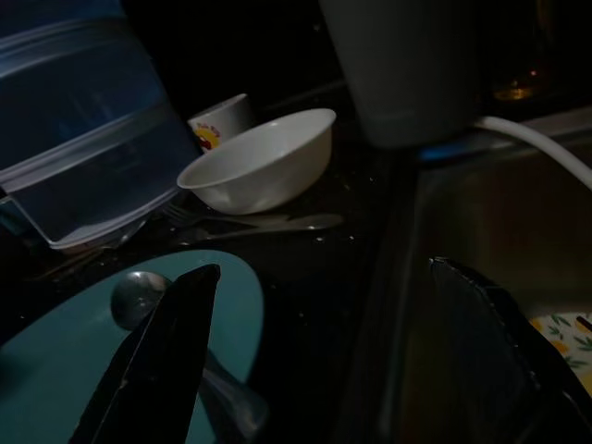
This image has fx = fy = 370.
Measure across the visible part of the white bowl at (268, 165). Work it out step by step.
Real span ≈ 12.0 cm
Opposite edges: (198, 196), (330, 139)
Span in the image = √((330 - 198)² + (196 - 139)²) = 144 px
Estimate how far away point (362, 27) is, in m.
0.283
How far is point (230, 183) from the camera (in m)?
0.288
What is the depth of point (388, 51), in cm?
29.0
